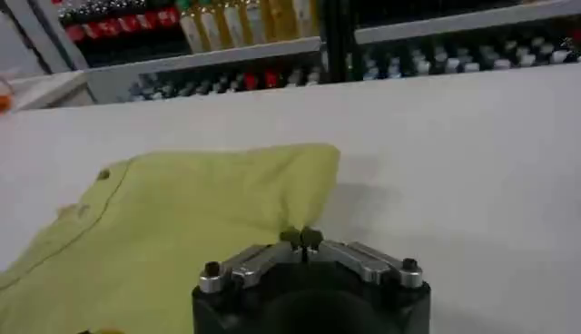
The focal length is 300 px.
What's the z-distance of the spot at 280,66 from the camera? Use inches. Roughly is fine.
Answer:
Approximately 43 inches.
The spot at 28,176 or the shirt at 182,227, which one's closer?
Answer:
The shirt at 182,227.
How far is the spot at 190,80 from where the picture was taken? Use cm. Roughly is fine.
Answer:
Approximately 123 centimetres.
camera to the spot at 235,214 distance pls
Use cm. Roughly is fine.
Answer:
Approximately 26 centimetres.
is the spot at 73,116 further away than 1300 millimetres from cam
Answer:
No.
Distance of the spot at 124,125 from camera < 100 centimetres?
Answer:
Yes.
